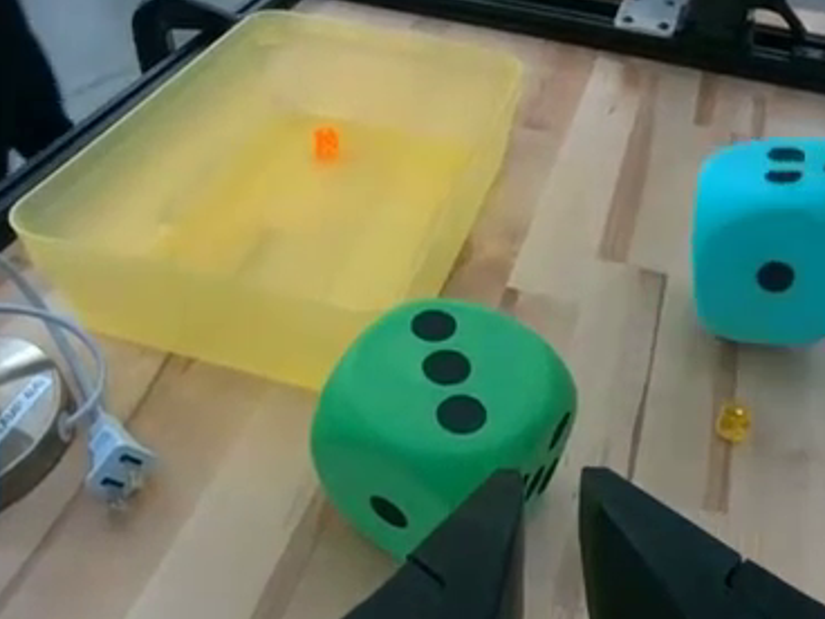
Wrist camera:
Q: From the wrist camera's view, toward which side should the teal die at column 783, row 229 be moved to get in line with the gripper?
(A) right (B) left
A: (B)
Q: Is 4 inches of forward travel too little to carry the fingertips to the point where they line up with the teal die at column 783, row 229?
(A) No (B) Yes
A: (B)
